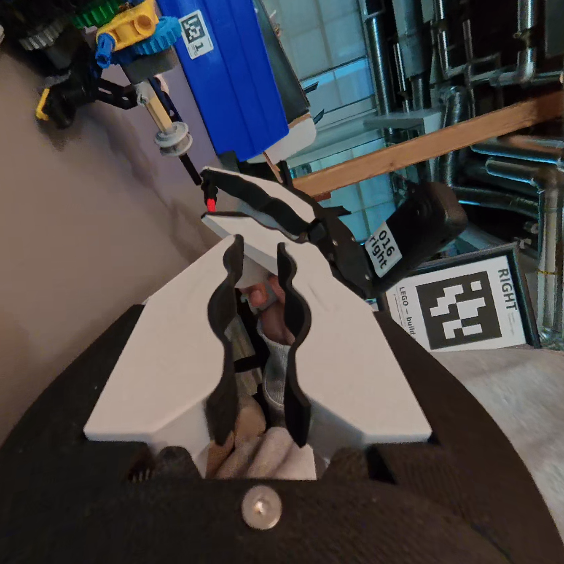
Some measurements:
### Between point x=149, y=221 and point x=421, y=44, which is nearer the lens?
point x=149, y=221

### So how much further back is point x=115, y=295 than point x=312, y=268, then in cm? Round it.
3

### Out of point x=124, y=159 and point x=400, y=50, which is closer in?
point x=124, y=159

### Judging from the image, how far is point x=124, y=159 from point x=149, y=221 in cm? Round it.
4

### Let me know whether point x=478, y=132 is farther from the camera than 550 cm.
No.

### Find the distance between point x=400, y=50 and point x=312, y=268. Give it in cm. Round it.
600

### Estimate the true distance between point x=421, y=44 and point x=478, y=132. Give it in cm. Round it.
282

